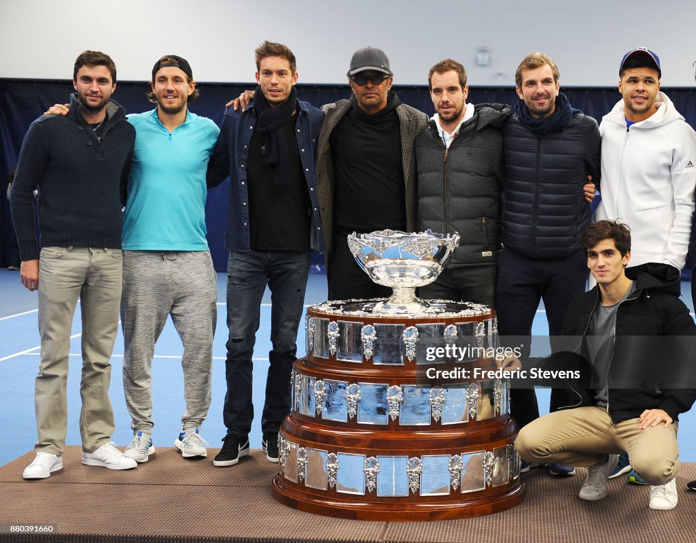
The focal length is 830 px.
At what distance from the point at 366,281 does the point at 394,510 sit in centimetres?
128

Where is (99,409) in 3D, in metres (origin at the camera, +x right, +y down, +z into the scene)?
(-1.22, 0.68, 4.10)

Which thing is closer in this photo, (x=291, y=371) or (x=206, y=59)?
(x=291, y=371)

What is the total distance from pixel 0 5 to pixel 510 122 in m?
12.9

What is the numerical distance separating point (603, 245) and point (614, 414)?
711mm

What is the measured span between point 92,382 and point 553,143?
98.6 inches

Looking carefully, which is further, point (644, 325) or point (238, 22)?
point (238, 22)

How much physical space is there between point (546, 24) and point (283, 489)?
11286 millimetres

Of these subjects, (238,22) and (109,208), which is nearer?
(109,208)

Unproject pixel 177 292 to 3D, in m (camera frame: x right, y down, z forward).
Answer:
(-0.85, 0.11, 4.14)

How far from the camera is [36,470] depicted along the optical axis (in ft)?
12.7

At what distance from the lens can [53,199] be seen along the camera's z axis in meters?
3.91

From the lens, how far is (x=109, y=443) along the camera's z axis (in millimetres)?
4113

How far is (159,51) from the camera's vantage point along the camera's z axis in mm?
13930

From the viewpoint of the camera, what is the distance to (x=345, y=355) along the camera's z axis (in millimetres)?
3488

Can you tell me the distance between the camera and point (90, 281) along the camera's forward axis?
3967 mm

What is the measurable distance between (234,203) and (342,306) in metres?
0.87

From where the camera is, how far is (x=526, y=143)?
3.96 m

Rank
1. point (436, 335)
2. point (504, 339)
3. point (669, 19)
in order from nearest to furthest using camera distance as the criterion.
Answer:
point (436, 335) < point (504, 339) < point (669, 19)

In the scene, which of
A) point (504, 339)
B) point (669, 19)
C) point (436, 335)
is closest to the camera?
point (436, 335)

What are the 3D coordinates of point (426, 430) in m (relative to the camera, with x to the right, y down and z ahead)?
(0.32, 0.65, 3.40)

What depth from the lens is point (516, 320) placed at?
4.03 meters

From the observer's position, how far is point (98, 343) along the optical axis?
4039 mm
